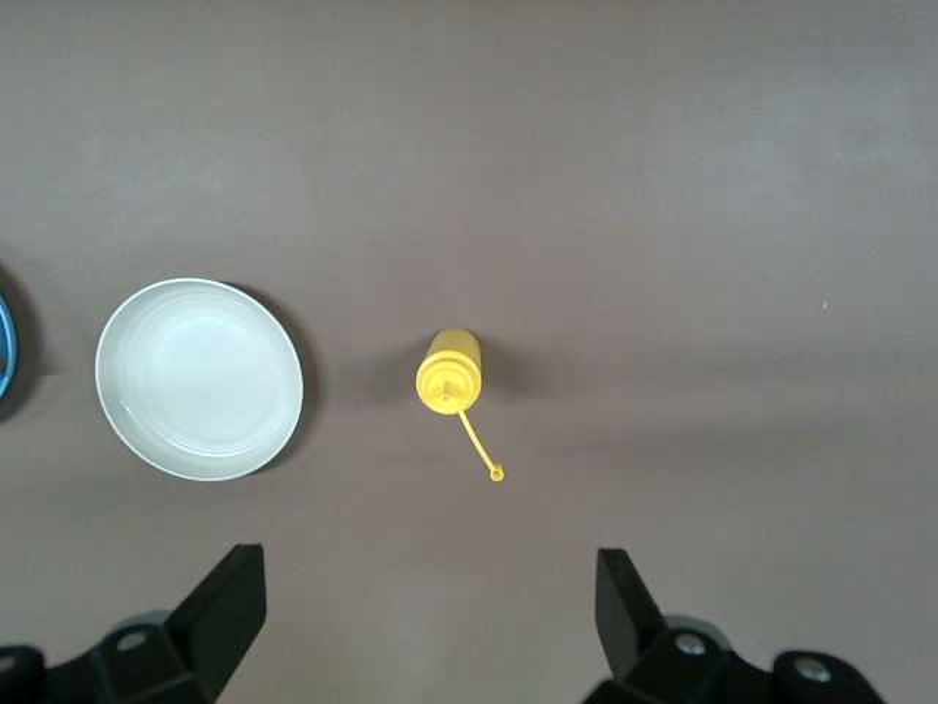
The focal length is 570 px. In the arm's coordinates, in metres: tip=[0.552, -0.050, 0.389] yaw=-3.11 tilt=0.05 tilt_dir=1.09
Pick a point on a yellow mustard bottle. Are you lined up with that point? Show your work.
Yellow mustard bottle: at (449, 374)
Spot straight below the gripper: (462, 384)
Error right in the picture: about -0.009 m
Error up in the picture: about 0.006 m
Picture right, in the arm's axes = (cos(yaw), sin(yaw)) = (cos(-3.11), sin(-3.11)) = (-1.000, -0.032)
Picture up, in the arm's axes = (-sin(yaw), cos(yaw)) = (0.032, -1.000)
Move = error right * picture right + error up * picture up = -0.009 * (-1.000, -0.032) + 0.006 * (0.032, -1.000) = (0.009, -0.006) m
Target = tip + move = (0.552, -0.050) + (0.009, -0.006) = (0.561, -0.056) m
Length of the move = sqrt(0.009^2 + (-0.006)^2) = 0.011 m
Lined up (within 0.02 m)? 0.011 < 0.02, so yes
